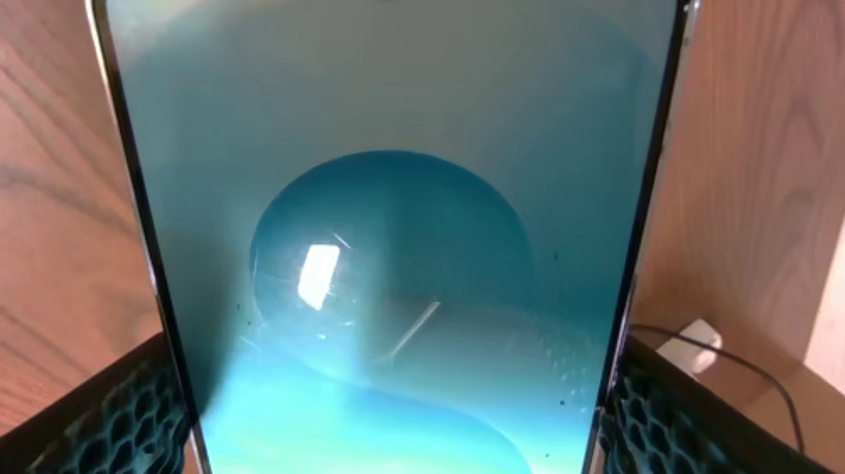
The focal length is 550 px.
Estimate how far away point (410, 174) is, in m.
0.074
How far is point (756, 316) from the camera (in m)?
0.687
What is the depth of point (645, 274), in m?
0.497
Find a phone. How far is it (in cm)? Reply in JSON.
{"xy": [388, 86], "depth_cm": 7.0}
